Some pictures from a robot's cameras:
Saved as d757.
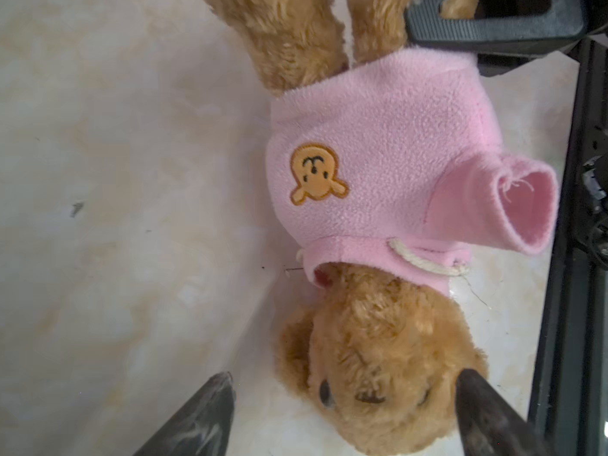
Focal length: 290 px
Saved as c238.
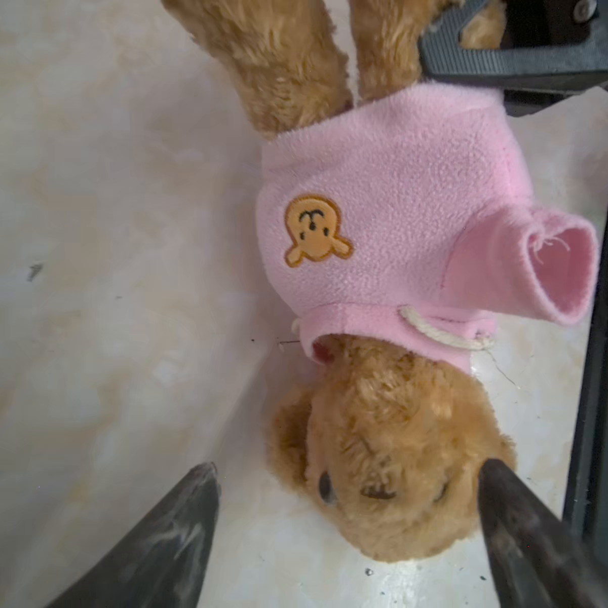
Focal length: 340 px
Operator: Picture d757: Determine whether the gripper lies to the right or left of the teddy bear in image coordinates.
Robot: left
